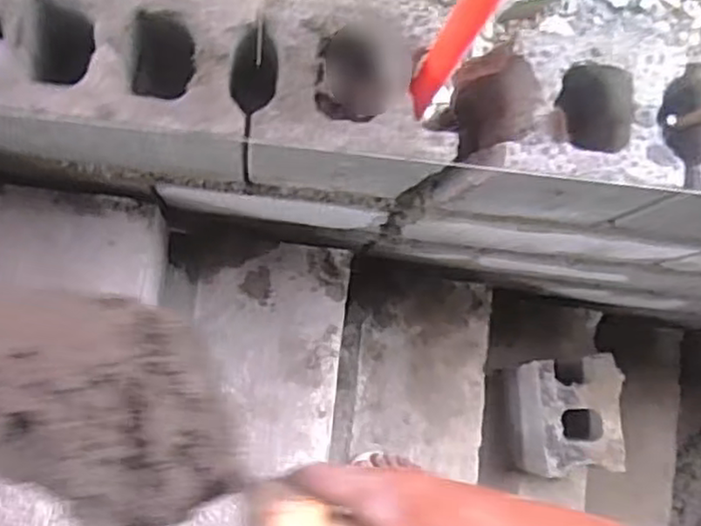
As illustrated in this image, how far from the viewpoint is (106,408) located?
34.2cm

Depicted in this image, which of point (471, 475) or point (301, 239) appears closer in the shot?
point (301, 239)

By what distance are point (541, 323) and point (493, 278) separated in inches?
10.44

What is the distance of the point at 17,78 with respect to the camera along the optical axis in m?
0.669

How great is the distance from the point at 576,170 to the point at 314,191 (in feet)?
1.062

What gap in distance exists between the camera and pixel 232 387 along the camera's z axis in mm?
1112

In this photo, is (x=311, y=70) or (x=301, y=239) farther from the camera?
(x=301, y=239)

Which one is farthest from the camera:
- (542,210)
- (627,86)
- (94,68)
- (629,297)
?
(629,297)

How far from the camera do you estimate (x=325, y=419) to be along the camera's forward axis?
44.90 inches

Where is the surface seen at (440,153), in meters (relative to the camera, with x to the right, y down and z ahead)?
(0.090, -0.113, 0.732)

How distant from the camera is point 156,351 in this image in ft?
1.230

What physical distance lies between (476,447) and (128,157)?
0.901 m

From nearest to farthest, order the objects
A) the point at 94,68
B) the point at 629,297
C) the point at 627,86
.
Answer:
1. the point at 94,68
2. the point at 627,86
3. the point at 629,297

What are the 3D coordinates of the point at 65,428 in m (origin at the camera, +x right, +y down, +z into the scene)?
(-0.141, 0.082, 0.323)

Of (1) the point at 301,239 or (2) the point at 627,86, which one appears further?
(1) the point at 301,239

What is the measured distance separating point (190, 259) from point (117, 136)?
40.7 centimetres

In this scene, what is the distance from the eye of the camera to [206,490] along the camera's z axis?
39.1 centimetres

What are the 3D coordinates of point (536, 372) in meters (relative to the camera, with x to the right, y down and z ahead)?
(0.363, 0.220, 1.407)

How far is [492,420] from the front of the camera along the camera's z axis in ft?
5.155

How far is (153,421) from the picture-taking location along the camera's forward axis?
0.357m

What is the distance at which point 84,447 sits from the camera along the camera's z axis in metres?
0.332

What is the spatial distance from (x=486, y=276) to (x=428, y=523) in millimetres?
1137

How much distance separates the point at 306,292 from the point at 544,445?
604mm
